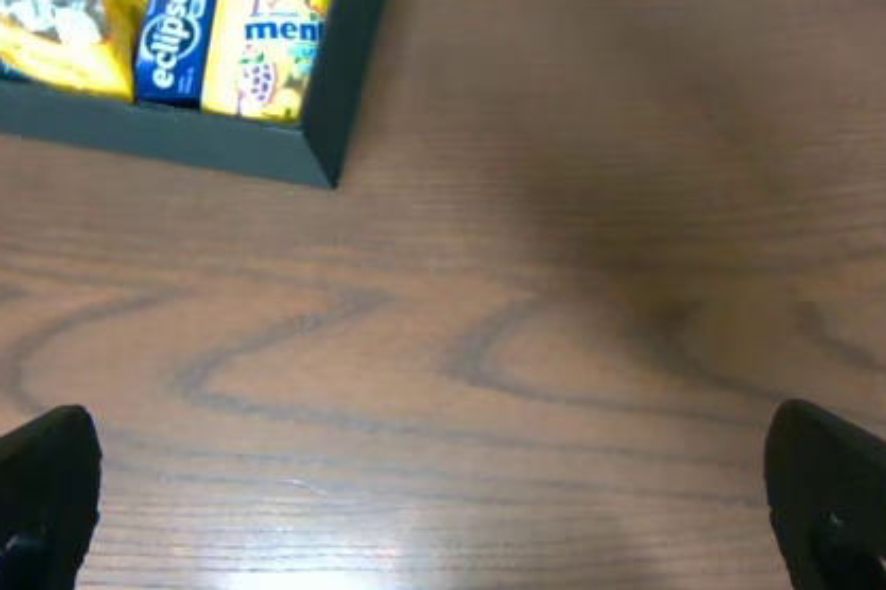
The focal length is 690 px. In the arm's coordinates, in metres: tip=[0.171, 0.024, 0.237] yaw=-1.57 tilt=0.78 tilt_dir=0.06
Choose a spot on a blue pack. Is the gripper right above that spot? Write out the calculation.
Blue pack: at (181, 9)
Where the gripper would land: (457, 457)
Gap right in the picture ≈ -0.136 m
Gap up in the picture ≈ 0.213 m
Picture right, in the arm's axes = (cos(yaw), sin(yaw)) = (cos(-1.57), sin(-1.57)) = (0.001, -1.000)
Picture up, in the arm's axes = (-sin(yaw), cos(yaw)) = (1.000, 0.001)
Move = gap right × picture right + gap up × picture up = -0.136 × (0.001, -1.000) + 0.213 × (1.000, 0.001) = (0.213, 0.136) m
Goal = tip + move = (0.171, 0.024) + (0.213, 0.136) = (0.384, 0.160) m
Distance to move = √(0.213² + 0.136²) = 0.253 m
Lined up (within 0.02 m)? 0.253 ≥ 0.02, so no
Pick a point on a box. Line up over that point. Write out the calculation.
Box: at (290, 153)
Where the gripper would land: (457, 457)
Gap right in the picture ≈ -0.078 m
Gap up in the picture ≈ 0.138 m
Picture right, in the arm's axes = (cos(yaw), sin(yaw)) = (cos(-1.57), sin(-1.57)) = (0.001, -1.000)
Picture up, in the arm's axes = (-sin(yaw), cos(yaw)) = (1.000, 0.001)
Move = gap right × picture right + gap up × picture up = -0.078 × (0.001, -1.000) + 0.138 × (1.000, 0.001) = (0.138, 0.078) m
Goal = tip + move = (0.171, 0.024) + (0.138, 0.078) = (0.309, 0.102) m
Distance to move = √(0.138² + 0.078²) = 0.159 m
Lined up already (within 0.02 m)? 0.159 ≥ 0.02, so no
